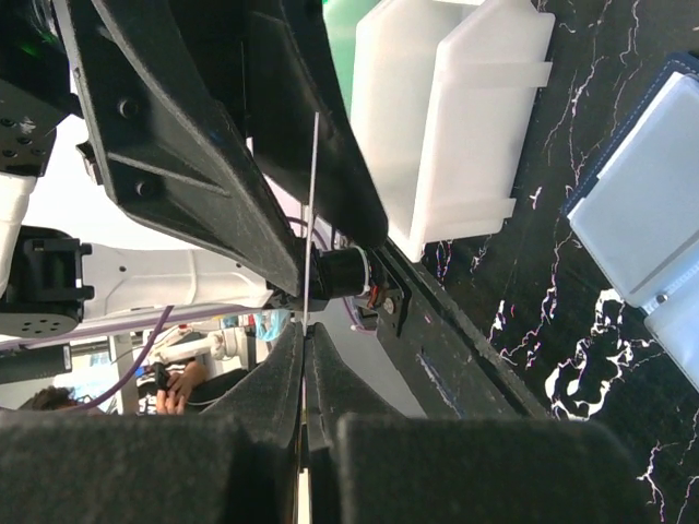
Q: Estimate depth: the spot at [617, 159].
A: 25.9 cm
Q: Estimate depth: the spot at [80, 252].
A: 43.2 cm
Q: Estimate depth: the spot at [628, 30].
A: 25.3 cm
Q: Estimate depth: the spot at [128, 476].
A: 2.9 cm
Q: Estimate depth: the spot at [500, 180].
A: 33.9 cm
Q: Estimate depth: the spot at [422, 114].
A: 40.9 cm
